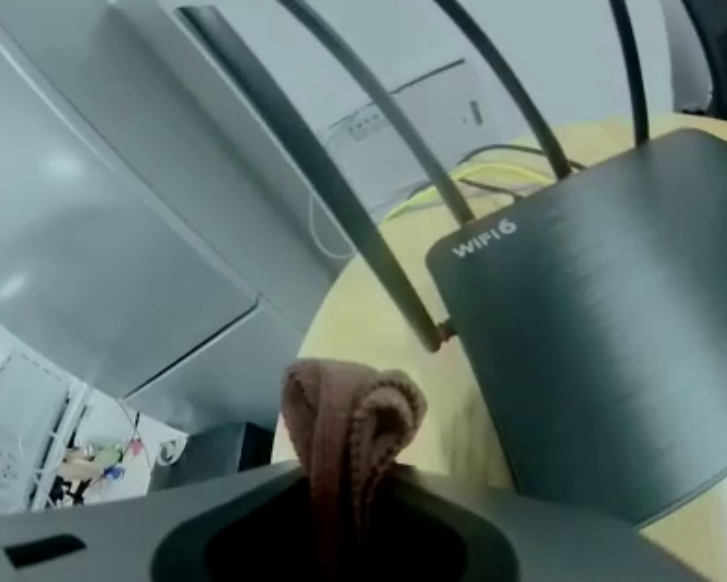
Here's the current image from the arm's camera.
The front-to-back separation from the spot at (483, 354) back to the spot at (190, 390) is 15.6 in.
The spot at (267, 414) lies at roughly 23.2 in from the camera.
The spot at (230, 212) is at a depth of 20.1 in.
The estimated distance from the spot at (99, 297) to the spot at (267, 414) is 16.9 in.
